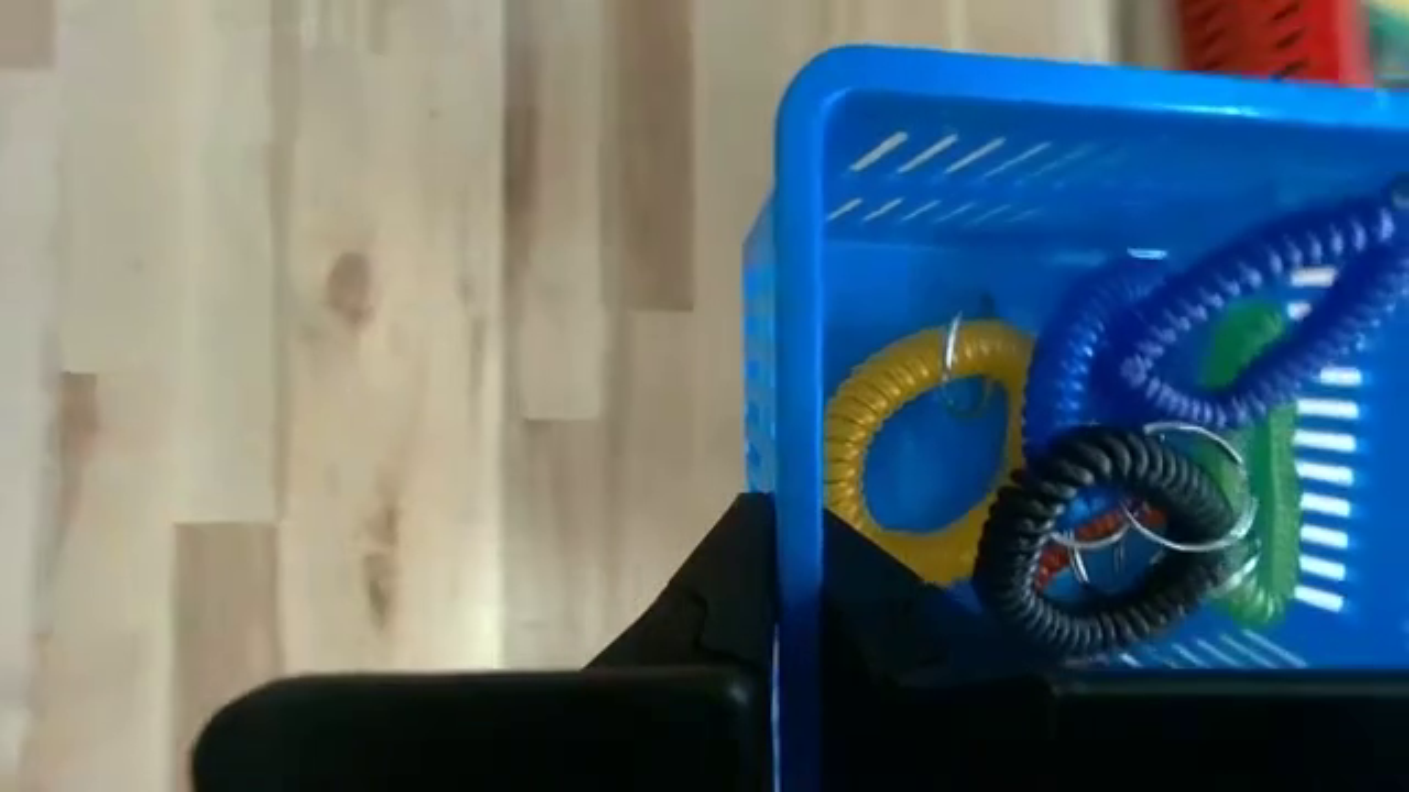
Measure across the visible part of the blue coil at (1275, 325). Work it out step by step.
Actual span ≈ 2.9 cm
Endpoints: (1225, 247), (1310, 379)
Apparent span = √((1310 − 1225)² + (379 − 247)²) = 157 px
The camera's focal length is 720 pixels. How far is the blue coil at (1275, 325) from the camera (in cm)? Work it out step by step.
Distance from the camera = focal length × actual span ÷ apparent span = 720 × 2.9 ÷ 157 = 13.3 cm
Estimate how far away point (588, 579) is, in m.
0.32
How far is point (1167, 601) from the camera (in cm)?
13.9
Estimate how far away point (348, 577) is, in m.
0.30
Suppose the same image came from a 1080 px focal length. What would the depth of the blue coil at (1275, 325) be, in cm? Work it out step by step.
Distance from the camera = focal length × actual span ÷ apparent span = 1080 × 2.9 ÷ 157 = 19.9 cm
